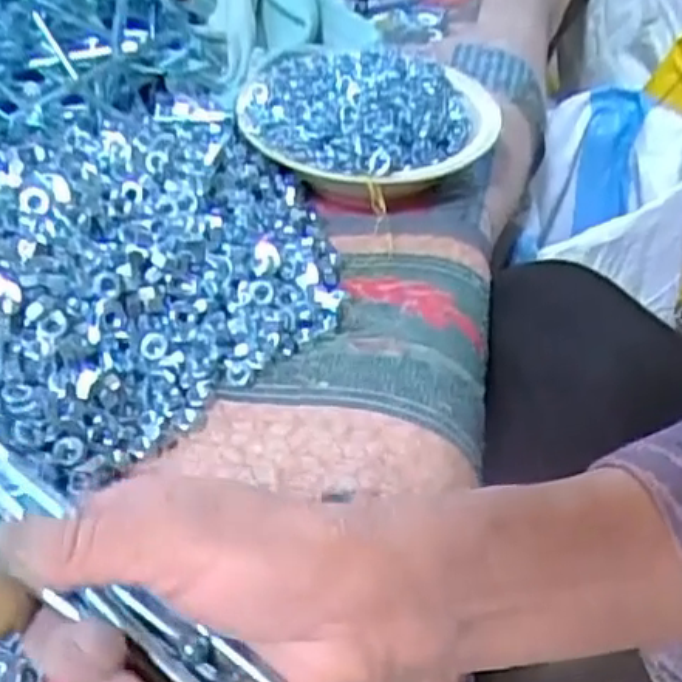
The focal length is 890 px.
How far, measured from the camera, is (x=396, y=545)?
0.850ft

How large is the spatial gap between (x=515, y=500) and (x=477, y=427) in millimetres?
164

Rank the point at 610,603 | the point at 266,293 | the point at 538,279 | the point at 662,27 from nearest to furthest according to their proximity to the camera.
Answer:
1. the point at 610,603
2. the point at 266,293
3. the point at 538,279
4. the point at 662,27

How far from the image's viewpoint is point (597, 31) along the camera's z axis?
1.279m

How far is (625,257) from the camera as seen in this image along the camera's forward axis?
2.450ft

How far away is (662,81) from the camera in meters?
1.062

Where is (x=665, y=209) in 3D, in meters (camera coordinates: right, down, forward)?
(0.272, -0.110, 0.752)

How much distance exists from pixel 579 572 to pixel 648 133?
67.5 cm

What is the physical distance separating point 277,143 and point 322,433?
22.4cm

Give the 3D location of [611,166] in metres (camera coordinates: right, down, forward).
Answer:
(0.296, -0.190, 0.989)

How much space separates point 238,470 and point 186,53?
331 mm

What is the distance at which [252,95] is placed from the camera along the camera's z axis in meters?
0.590

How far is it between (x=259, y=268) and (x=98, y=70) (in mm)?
186

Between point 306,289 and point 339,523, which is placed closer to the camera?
point 339,523

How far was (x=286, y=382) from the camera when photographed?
45.5 cm

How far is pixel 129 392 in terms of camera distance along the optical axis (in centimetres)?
43.3

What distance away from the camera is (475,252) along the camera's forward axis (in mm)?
552

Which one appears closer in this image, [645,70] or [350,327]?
[350,327]

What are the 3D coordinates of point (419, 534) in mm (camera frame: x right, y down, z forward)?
(24, 58, 263)

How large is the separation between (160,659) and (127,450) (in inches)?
6.87

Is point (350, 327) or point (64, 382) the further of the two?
point (350, 327)

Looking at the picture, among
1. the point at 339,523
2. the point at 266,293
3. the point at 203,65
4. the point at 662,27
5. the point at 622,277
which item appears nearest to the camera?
the point at 339,523

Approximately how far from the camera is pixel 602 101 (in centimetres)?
91.8
